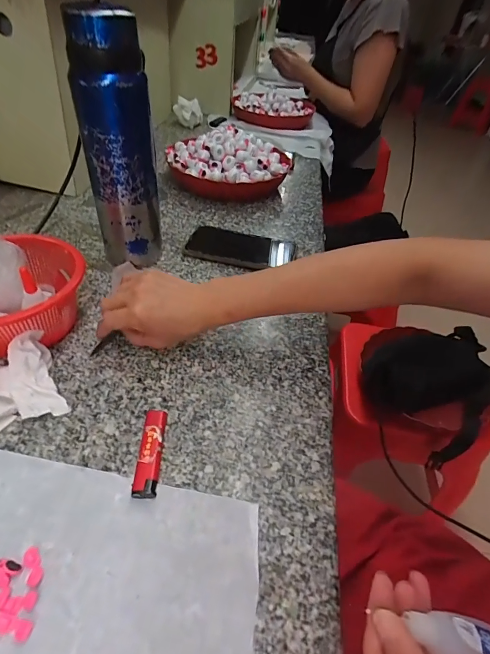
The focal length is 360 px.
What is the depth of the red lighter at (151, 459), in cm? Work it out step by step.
Edge pixels: (157, 410), (142, 498)
Actual size ≈ 7.7 cm
Size in the image = sqrt((157 - 142)^2 + (498 - 410)^2) = 89 px
Distance = focal length * actual size / size in the image = 360 * 7.7 / 89 = 31.1 cm
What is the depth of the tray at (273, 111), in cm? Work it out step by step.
Edge pixels: (231, 101), (312, 118)
Actual size ≈ 23.6 cm
Size in the image = sqrt((312 - 231)^2 + (118 - 101)^2) = 83 px
Distance = focal length * actual size / size in the image = 360 * 23.6 / 83 = 102.4 cm
